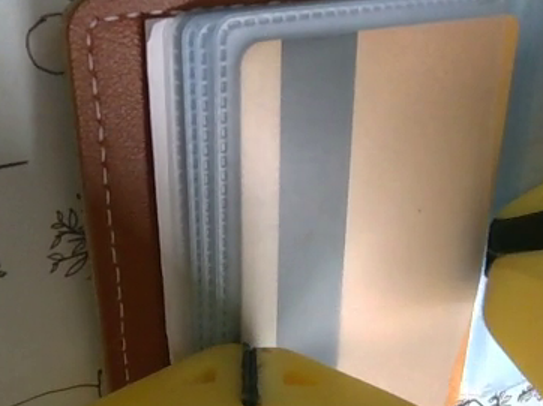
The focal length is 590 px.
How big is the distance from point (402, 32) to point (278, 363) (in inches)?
2.06

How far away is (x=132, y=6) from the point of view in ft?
0.232

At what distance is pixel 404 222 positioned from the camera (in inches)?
4.02

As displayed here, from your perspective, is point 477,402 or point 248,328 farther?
point 477,402

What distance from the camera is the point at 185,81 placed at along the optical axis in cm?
7.3

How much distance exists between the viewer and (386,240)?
0.331ft

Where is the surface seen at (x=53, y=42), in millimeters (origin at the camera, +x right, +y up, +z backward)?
(-28, 20, -72)

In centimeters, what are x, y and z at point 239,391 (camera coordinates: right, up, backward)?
(-0.4, -2.4, -7.6)

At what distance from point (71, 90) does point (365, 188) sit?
4.7cm

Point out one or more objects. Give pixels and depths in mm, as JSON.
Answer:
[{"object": "reddish-brown leather wallet", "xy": [114, 207], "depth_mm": 77}, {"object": "orange credit card", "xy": [429, 207], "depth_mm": 104}]

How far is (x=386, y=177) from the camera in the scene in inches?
3.78

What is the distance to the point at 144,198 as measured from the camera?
7.8cm

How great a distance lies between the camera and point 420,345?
0.116 m

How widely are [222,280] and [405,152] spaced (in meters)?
0.037

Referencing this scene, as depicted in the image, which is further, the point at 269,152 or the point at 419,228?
the point at 419,228

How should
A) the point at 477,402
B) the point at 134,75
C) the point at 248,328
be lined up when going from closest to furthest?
the point at 134,75, the point at 248,328, the point at 477,402

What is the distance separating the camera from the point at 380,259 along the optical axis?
4.00 inches
